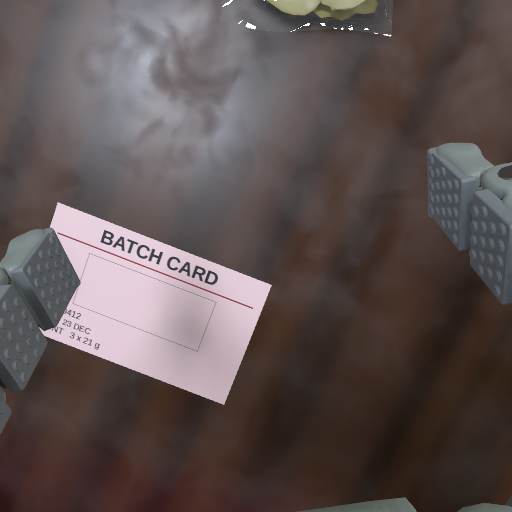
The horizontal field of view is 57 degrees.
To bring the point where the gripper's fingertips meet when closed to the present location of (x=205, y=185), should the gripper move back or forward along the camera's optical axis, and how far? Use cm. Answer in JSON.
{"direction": "forward", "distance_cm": 10.6}

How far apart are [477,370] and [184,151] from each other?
0.665 feet

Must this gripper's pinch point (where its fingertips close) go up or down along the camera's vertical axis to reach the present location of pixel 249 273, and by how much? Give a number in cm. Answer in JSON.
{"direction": "down", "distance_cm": 2.1}

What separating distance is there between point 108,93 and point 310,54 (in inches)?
4.28

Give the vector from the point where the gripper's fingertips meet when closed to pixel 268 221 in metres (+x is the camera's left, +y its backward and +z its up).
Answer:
(-0.011, -0.107, 0.007)

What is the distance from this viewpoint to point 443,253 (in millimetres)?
255

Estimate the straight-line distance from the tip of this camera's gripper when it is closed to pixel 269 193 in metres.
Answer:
0.11

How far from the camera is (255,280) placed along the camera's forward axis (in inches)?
10.27

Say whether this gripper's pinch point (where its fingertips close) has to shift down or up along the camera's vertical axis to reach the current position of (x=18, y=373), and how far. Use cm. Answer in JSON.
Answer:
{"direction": "down", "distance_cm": 4.1}

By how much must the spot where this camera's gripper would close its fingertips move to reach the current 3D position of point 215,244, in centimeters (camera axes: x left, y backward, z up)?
(1.8, -11.0, -0.5)

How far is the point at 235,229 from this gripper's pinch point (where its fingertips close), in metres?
0.11

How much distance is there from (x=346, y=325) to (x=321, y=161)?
0.09 meters

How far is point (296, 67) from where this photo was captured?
24.5cm

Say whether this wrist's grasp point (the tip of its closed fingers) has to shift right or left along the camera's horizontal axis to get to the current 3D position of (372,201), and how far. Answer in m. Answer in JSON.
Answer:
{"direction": "right", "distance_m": 0.067}

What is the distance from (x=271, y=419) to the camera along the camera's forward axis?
0.27 metres

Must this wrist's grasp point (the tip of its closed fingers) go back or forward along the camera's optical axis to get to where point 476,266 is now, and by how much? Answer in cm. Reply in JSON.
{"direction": "back", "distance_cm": 3.1}

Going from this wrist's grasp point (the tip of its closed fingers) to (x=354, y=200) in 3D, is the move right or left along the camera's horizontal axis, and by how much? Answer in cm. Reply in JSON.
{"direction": "right", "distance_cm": 5.8}

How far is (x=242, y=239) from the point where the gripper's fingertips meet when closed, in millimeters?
109

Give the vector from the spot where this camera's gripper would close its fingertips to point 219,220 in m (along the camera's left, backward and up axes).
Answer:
(0.015, -0.108, 0.008)

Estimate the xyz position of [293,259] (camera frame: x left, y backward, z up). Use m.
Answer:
(-0.021, -0.259, -0.002)
